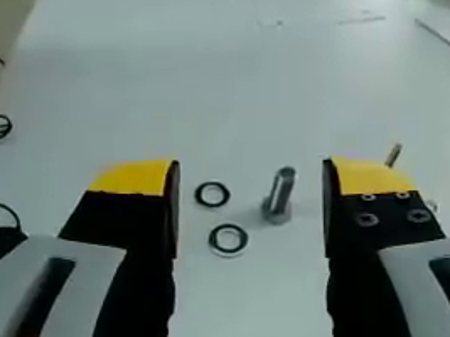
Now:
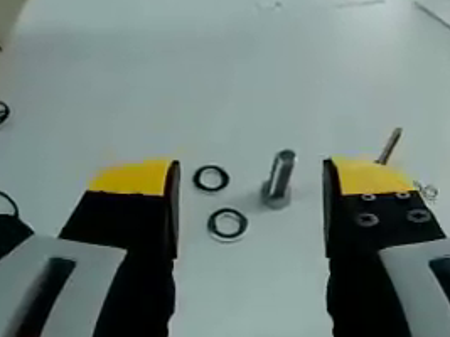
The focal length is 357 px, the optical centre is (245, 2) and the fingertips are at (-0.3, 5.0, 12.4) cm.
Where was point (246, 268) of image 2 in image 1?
[247, 281]
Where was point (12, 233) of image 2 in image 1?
[13, 241]
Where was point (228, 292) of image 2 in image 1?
[228, 304]
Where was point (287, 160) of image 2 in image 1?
[287, 177]
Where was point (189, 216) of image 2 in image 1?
[190, 229]
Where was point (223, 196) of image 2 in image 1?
[224, 212]
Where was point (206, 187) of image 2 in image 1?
[207, 203]
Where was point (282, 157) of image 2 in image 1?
[282, 174]
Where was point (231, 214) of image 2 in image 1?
[232, 230]
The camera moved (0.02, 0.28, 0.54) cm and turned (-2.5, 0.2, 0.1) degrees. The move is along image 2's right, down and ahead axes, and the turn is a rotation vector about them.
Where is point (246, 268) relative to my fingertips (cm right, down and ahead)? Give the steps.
In image 1: (247, 281)
Lens distortion: too large to triangulate
Estimated depth ~ 24.0 cm
Right of the camera ~ 0.1 cm
Down from the camera ~ 22.6 cm
Offset = (right, down, depth) - fingertips = (0.1, 22.6, 24.0) - (-0.3, 5.0, 12.4) = (0.4, 17.6, 11.6) cm
Between the fingers? no
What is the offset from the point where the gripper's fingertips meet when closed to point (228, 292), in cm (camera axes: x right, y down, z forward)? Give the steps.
In image 1: (228, 304)
Lens distortion: too large to triangulate
Estimated depth ~ 21.9 cm
Right of the camera ~ -1.4 cm
Down from the camera ~ 23.7 cm
Offset = (right, down, depth) - fingertips = (-1.4, 23.7, 21.9) - (-0.3, 5.0, 12.4) = (-1.1, 18.7, 9.5) cm
Between the fingers? no
